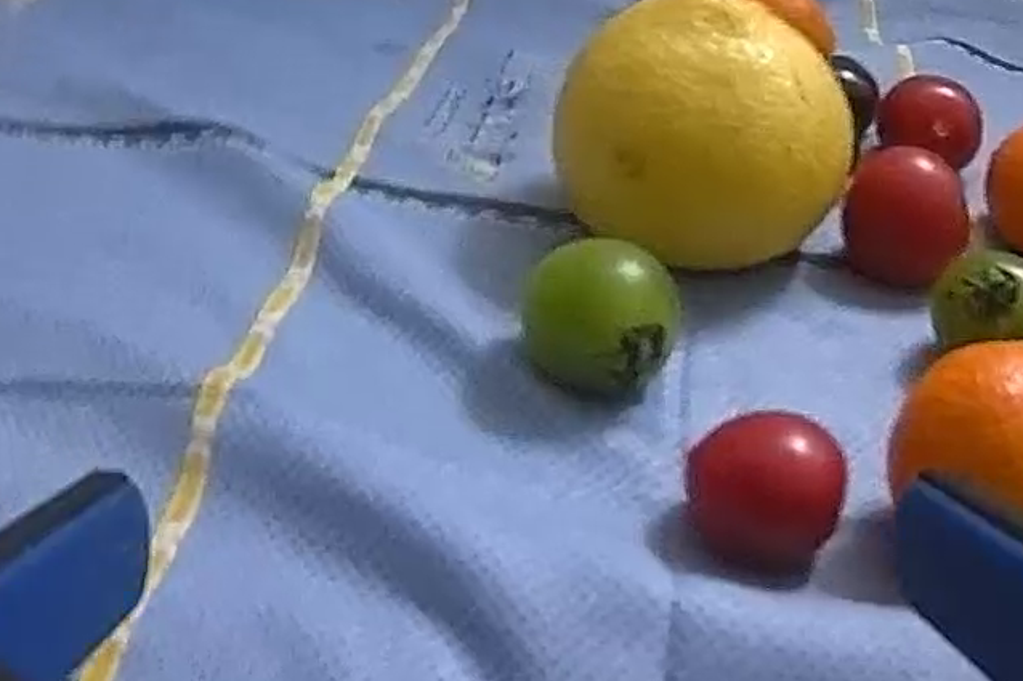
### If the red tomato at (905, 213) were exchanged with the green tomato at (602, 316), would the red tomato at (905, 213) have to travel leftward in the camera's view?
Yes

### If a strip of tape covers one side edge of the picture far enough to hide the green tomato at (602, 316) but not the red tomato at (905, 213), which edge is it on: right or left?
Left

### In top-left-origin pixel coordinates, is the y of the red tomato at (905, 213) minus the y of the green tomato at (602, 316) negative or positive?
Negative

